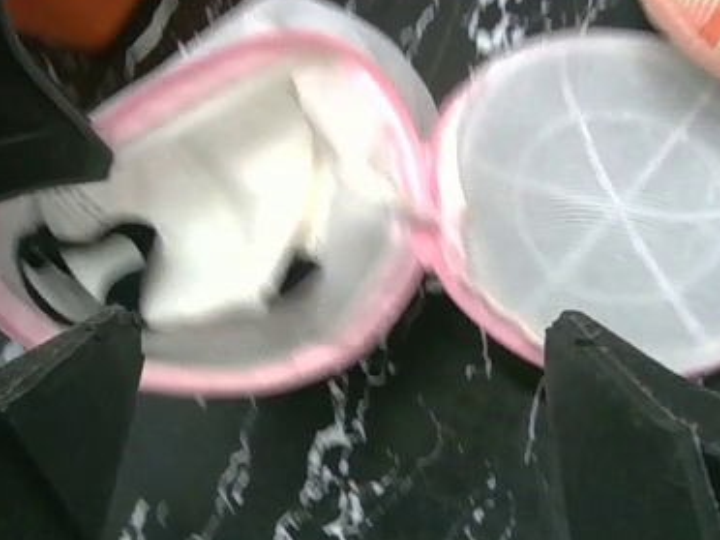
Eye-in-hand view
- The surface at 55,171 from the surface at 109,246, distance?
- 4.8 cm
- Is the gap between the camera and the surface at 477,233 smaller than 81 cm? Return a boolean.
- True
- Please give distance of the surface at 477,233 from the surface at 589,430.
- 23.0 cm
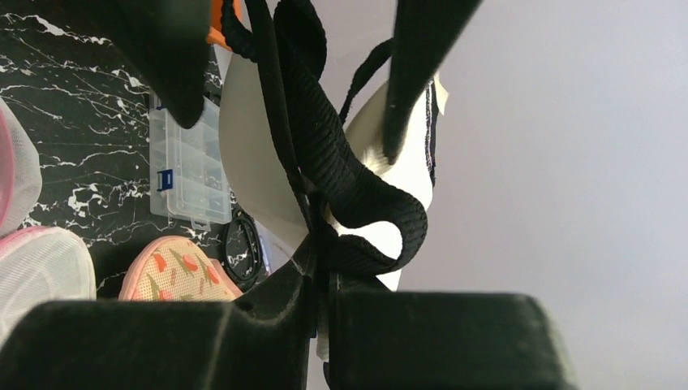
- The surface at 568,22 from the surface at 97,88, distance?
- 74.2 cm
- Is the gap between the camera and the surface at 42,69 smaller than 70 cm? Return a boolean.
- True
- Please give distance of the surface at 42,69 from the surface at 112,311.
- 45.5 cm
